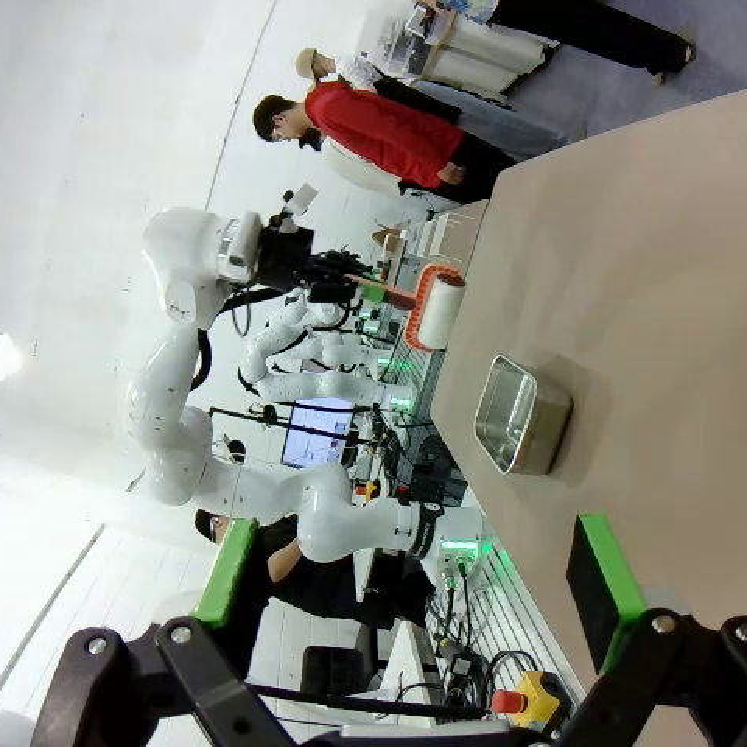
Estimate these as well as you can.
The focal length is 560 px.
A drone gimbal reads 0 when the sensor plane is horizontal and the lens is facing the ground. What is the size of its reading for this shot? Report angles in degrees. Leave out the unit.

82

